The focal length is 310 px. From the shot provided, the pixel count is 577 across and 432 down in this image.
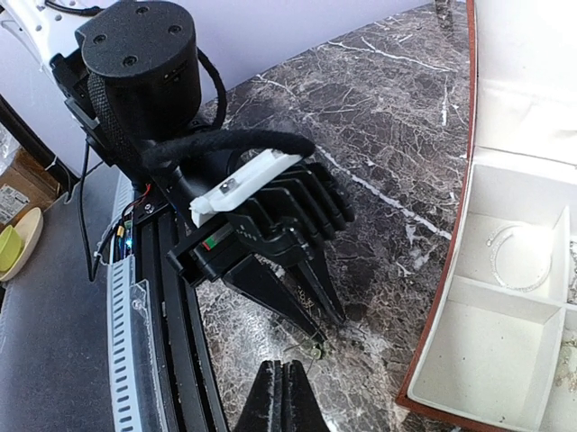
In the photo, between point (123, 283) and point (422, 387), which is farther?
point (123, 283)

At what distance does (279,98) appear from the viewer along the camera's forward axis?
0.468 metres

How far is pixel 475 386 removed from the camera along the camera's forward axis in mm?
153

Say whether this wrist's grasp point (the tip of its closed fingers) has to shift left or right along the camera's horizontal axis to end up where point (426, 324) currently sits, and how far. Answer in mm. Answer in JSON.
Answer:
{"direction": "right", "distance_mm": 79}

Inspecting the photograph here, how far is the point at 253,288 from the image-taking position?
0.549 feet

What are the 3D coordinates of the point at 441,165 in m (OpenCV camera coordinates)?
(0.159, -0.051, 0.275)

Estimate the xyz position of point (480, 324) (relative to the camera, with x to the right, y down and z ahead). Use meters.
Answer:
(0.140, 0.075, 0.175)

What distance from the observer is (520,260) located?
0.187 meters

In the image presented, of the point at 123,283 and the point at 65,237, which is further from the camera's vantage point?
the point at 65,237

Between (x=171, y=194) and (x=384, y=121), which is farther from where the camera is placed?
(x=384, y=121)

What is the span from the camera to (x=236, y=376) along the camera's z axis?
22.6cm

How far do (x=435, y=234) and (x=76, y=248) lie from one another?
51.0 centimetres

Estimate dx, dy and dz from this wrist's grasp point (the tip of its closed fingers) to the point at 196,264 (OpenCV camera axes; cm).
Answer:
(-4.5, -2.6, 6.8)

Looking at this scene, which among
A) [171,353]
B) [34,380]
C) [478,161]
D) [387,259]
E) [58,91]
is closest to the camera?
[478,161]

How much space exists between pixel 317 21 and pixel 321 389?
0.660 meters

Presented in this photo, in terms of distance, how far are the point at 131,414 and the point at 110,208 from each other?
342 mm

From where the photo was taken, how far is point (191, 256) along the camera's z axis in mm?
160

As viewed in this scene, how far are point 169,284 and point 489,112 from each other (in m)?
0.334

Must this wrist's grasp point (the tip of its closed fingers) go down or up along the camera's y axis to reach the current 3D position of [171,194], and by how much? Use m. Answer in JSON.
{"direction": "up", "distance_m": 0.066}

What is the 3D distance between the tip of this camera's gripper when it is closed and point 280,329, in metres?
0.150

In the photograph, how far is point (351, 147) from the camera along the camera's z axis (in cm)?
33.8

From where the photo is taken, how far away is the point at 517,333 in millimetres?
159

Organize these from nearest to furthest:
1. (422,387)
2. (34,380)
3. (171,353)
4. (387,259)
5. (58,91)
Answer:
(422,387)
(387,259)
(171,353)
(34,380)
(58,91)

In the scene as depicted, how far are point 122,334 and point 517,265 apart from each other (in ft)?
1.249

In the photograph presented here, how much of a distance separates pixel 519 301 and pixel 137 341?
0.334 meters

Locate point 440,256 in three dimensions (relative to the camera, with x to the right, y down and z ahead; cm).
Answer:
(12.8, 3.2, 22.4)

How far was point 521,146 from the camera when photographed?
180 millimetres
